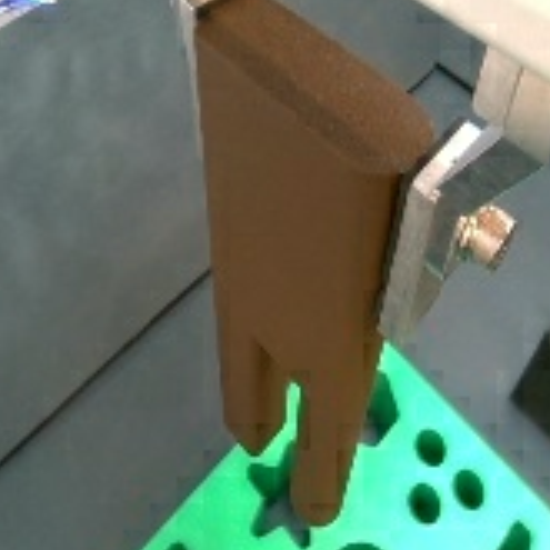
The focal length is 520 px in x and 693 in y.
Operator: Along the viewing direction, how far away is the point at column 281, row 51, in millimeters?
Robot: About 136 mm.
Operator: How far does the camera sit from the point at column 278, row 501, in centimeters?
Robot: Somewhere near 38.7 cm.
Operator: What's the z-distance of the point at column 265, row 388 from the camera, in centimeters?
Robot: That's 22.3 cm.
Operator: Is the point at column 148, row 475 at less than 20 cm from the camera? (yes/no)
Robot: no
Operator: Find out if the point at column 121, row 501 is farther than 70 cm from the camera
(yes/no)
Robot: no
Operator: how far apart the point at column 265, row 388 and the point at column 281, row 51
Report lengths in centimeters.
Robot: Around 11.7 cm.
